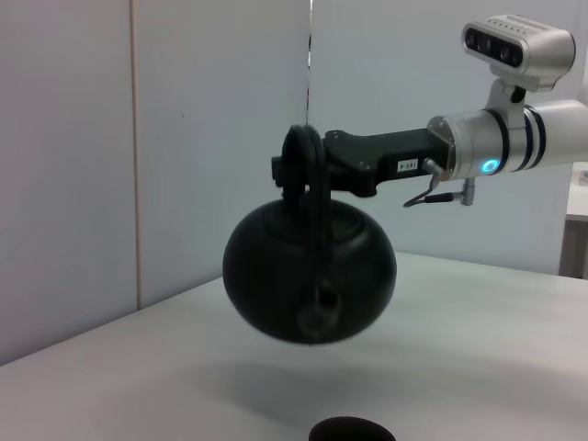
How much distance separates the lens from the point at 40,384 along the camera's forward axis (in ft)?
1.463

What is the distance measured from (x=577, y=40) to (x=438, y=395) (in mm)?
557

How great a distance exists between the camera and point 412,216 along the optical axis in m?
0.882

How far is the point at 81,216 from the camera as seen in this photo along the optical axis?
534mm

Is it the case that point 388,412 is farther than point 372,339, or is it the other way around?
point 372,339

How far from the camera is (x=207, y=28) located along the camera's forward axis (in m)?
0.670

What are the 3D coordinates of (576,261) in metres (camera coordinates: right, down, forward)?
(0.825, 0.111, 1.617)

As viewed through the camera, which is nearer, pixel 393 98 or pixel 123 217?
pixel 123 217

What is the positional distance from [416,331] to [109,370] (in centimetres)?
29.5

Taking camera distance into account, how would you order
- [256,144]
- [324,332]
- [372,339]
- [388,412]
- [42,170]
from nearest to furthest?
[324,332] < [388,412] < [42,170] < [372,339] < [256,144]

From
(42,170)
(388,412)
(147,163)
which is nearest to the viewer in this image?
(388,412)

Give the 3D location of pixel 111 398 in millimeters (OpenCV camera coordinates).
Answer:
(-133, 133, 426)

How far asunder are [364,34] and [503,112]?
49.4 cm

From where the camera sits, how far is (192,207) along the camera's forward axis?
0.679 m

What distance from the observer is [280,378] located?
46.0 centimetres

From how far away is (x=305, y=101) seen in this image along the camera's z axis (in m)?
0.913

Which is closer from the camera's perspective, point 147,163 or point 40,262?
point 40,262

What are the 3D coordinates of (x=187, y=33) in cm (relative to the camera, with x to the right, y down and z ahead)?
(-11.3, -21.5, 64.0)

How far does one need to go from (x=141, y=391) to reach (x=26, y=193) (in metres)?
0.195

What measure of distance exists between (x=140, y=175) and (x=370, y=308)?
1.061 ft

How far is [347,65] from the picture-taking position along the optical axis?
0.886m

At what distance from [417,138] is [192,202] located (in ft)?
1.094

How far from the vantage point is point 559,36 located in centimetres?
37.5
